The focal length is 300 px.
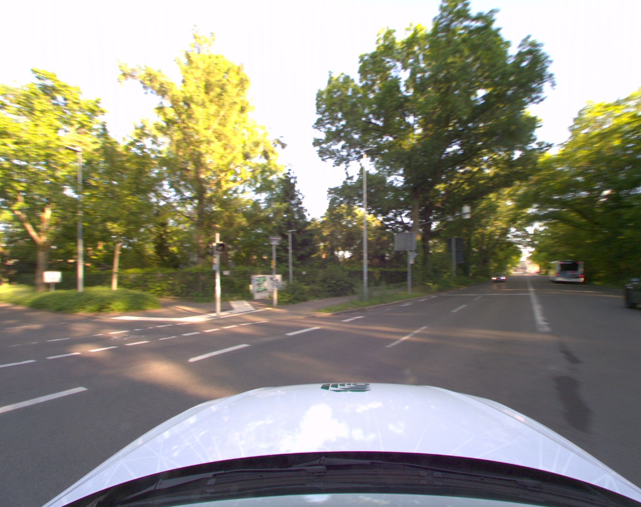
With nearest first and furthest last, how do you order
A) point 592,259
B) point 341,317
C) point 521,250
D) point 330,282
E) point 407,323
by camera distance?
1. point 407,323
2. point 341,317
3. point 330,282
4. point 592,259
5. point 521,250

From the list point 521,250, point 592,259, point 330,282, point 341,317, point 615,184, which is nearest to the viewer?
point 341,317

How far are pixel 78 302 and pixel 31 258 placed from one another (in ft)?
101

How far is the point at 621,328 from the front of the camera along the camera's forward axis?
282 inches

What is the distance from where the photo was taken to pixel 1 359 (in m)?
6.47

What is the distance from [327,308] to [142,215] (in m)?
9.59

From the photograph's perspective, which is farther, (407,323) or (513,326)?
(407,323)

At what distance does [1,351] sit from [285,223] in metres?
20.1

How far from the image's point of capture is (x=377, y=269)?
3417cm

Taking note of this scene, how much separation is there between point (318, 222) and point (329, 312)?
3336cm

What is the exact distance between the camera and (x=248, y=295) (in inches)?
734

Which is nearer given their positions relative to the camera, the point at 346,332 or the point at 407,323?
the point at 346,332

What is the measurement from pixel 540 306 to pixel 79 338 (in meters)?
16.2

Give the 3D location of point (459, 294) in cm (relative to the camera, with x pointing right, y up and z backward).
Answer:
(1047, -305, -2149)

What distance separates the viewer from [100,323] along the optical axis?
1196 centimetres

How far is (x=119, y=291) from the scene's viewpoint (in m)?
15.5

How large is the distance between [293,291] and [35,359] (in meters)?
10.7

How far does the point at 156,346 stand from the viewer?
7356mm

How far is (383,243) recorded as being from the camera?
48522mm

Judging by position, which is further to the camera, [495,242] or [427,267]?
[495,242]

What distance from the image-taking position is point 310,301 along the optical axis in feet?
54.4

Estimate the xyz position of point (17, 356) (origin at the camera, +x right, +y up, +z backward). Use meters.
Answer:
(-6.45, -2.19, -6.76)

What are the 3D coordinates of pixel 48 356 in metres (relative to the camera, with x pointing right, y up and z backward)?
(-5.67, -2.15, -6.57)
